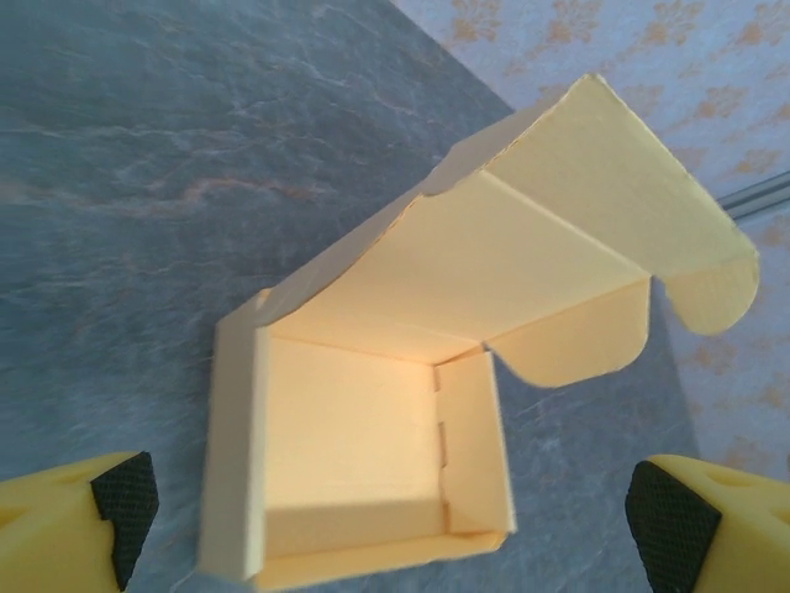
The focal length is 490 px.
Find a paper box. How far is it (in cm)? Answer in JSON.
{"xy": [358, 462], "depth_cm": 24.7}
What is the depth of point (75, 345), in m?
0.180
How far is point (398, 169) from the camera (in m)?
0.357
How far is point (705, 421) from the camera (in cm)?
64.0
